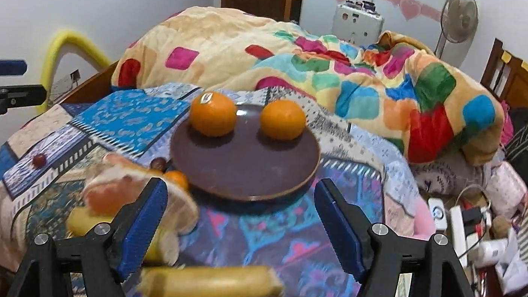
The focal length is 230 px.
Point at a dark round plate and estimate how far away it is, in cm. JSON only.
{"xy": [242, 165], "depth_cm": 28.3}
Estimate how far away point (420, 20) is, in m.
1.39
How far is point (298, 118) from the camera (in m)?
0.31
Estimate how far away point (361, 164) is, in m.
0.29
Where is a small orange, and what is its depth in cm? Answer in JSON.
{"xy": [282, 118], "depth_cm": 30.4}
